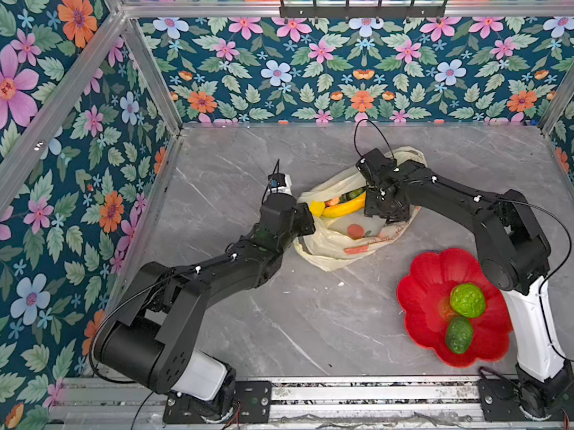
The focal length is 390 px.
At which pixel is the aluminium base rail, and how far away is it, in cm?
(428, 405), 75.5 cm
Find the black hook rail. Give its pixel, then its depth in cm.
(413, 10), 93.6 cm
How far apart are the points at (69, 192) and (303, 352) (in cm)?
59.6
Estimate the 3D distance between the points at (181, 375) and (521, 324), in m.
0.518
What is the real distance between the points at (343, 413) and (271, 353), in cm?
18.5
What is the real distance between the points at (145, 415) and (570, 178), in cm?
121.4
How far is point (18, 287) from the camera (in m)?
0.685
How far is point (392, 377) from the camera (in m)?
0.790
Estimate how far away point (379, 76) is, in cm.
113.8
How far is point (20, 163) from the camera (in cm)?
63.7
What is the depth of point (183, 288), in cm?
46.9
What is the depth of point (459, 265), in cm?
90.8
